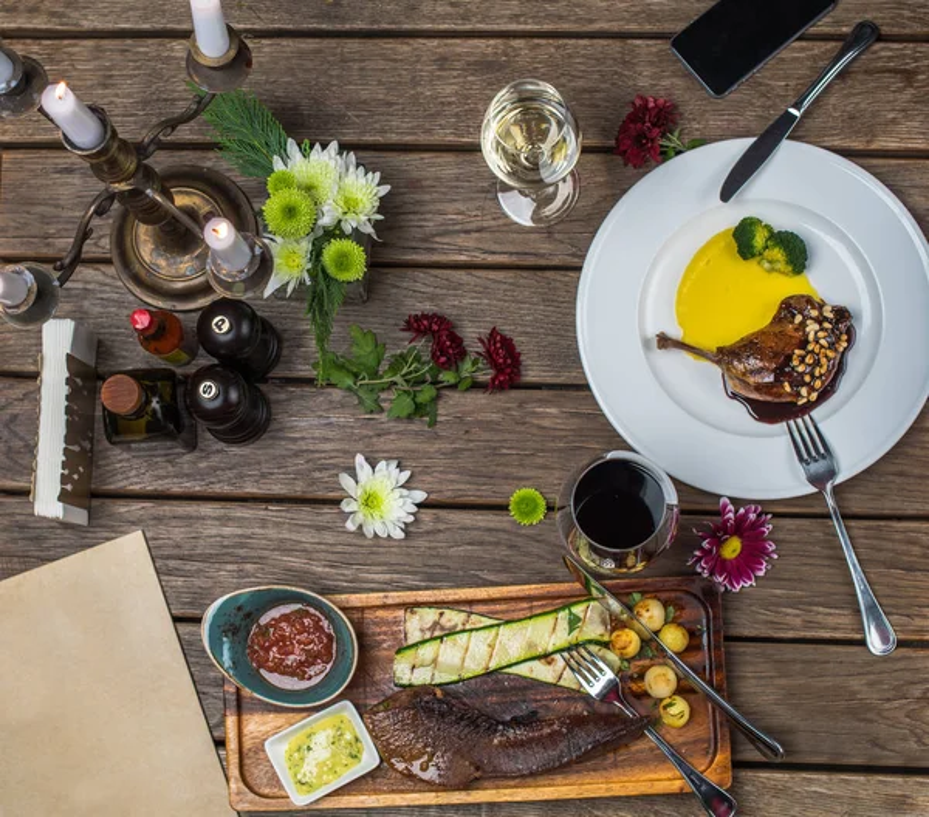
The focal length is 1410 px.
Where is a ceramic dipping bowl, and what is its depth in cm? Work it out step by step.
Pixel: (239, 627)
Endpoints: (203, 618), (353, 670)
Apparent size = sqrt((353 - 203)^2 + (670 - 618)^2) = 159 px
True size: about 12.1 cm
Distance = focal length * true size / apparent size = 1410 * 12.1 / 159 = 107.3 cm
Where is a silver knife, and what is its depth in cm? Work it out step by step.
Pixel: (675, 661)
Endpoints: (565, 559), (782, 758)
Apparent size = sqrt((782 - 565)^2 + (758 - 559)^2) = 294 px
True size: about 22.0 cm
Distance = focal length * true size / apparent size = 1410 * 22.0 / 294 = 105.5 cm
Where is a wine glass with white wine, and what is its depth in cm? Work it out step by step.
Pixel: (533, 152)
Endpoints: (522, 79), (542, 225)
Apparent size = sqrt((542 - 522)^2 + (225 - 79)^2) = 147 px
True size: about 11.2 cm
Distance = focal length * true size / apparent size = 1410 * 11.2 / 147 = 107.4 cm
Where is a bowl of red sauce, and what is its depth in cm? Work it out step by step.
Pixel: (282, 644)
Endpoints: (203, 619), (353, 667)
Apparent size = sqrt((353 - 203)^2 + (667 - 619)^2) = 157 px
True size: about 12.1 cm
Distance = focal length * true size / apparent size = 1410 * 12.1 / 157 = 108.7 cm
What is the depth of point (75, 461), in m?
1.093
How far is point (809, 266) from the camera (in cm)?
107.1
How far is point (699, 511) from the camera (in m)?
1.079
